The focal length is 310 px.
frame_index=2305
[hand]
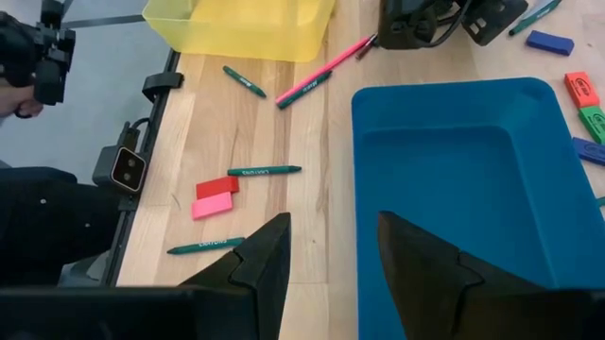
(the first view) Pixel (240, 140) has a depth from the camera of 15.1 in.
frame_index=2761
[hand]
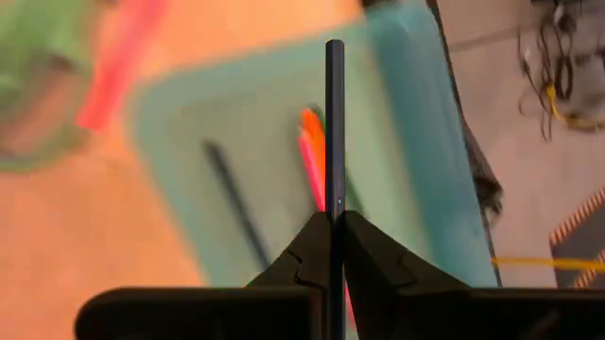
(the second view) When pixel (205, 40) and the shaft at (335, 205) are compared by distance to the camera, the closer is the shaft at (335, 205).
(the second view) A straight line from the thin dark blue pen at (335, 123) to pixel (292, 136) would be 4.7 in long.
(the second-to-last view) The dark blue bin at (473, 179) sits 12.5 in from the camera.
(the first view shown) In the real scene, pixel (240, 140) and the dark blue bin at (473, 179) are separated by 10.6 in, point to point.
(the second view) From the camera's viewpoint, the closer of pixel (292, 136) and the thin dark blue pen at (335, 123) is the thin dark blue pen at (335, 123).
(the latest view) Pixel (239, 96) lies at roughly 7.9 in from the camera.
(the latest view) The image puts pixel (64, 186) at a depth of 6.4 in.
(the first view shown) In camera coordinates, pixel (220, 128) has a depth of 15.6 in.
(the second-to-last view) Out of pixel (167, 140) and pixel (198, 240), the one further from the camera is pixel (167, 140).
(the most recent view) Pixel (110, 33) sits 6.4 in from the camera.
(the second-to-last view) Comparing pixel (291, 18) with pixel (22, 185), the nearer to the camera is pixel (291, 18).
